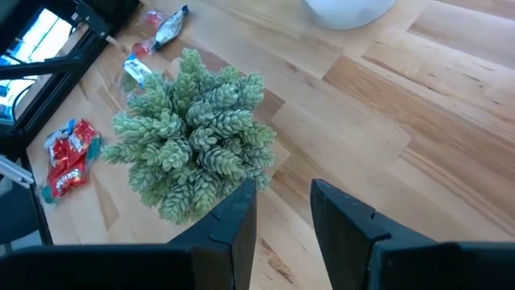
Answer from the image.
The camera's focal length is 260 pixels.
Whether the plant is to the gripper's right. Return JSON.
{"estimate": false}

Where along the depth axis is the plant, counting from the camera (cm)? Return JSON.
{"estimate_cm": 19.7}

